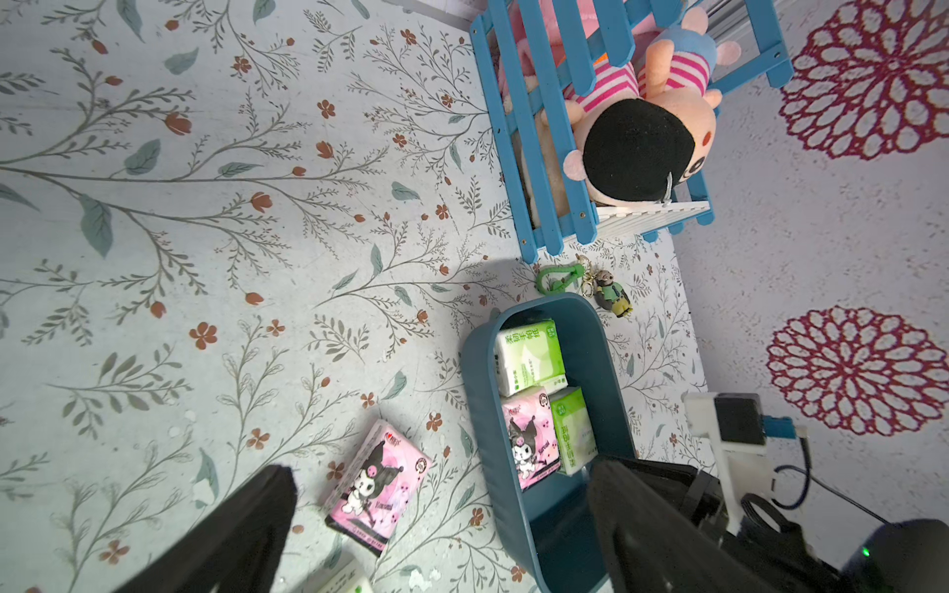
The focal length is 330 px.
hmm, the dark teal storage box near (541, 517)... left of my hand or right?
Right, judging by the image.
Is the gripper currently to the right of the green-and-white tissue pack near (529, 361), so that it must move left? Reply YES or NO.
NO.
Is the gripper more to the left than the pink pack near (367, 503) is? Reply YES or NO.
NO.
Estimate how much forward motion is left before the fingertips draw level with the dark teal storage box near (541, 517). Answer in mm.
Approx. 154 mm.
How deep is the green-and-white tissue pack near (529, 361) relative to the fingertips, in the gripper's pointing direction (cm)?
Close to 18.7 cm.
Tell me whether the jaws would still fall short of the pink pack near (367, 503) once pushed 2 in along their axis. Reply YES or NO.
YES.
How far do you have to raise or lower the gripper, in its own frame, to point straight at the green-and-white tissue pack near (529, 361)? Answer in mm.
Move the gripper 104 mm down.
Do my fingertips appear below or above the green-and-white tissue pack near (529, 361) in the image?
In the image, the fingertips are below the green-and-white tissue pack near (529, 361).
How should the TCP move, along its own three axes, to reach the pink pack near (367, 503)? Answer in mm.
It's 62 mm left, 154 mm down and 92 mm forward.
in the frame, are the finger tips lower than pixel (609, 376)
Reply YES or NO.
YES.
